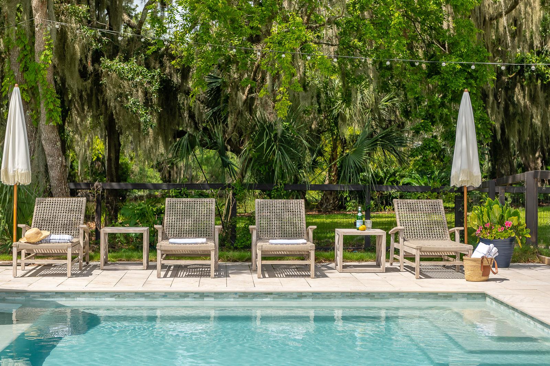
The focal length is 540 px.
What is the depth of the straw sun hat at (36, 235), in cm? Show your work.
Endpoints: (19, 240), (50, 232)
Physical span ≈ 35.9 cm
Span in the image = √((50 - 19)² + (240 - 232)²) = 32 px
Distance from the camera = focal length · physical span / span in the image = 540 · 35.9 / 32 = 605.8 cm
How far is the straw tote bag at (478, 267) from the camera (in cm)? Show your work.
Endpoints: (463, 269), (497, 269)
Physical span ≈ 36.8 cm
Span in the image = 497 - 463 = 34 px
Distance from the camera = focal length · physical span / span in the image = 540 · 36.8 / 34 = 584.5 cm
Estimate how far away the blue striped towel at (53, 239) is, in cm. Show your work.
Endpoints: (39, 240), (71, 240)
Physical span ≈ 36.8 cm
Span in the image = 71 - 39 = 32 px
Distance from the camera = focal length · physical span / span in the image = 540 · 36.8 / 32 = 621.0 cm
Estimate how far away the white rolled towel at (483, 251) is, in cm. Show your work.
Endpoints: (471, 256), (493, 244)
Physical span ≈ 27.4 cm
Span in the image = √((493 - 471)² + (256 - 244)²) = 25 px
Distance from the camera = focal length · physical span / span in the image = 540 · 27.4 / 25 = 591.8 cm
